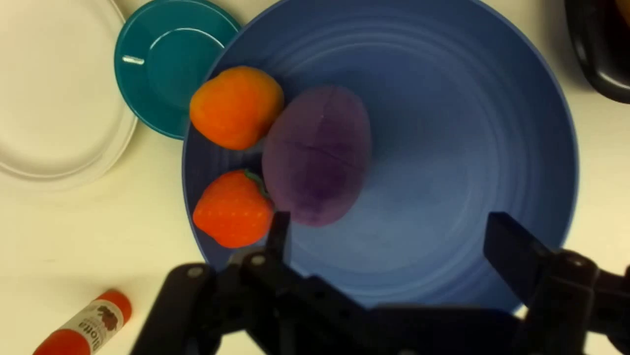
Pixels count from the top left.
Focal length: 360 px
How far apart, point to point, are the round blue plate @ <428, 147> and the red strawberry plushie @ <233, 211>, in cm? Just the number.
14.2
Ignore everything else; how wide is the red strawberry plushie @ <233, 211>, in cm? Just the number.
5.0
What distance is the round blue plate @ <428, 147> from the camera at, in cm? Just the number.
25.6
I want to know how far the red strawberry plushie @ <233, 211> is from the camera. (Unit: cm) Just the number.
23.3
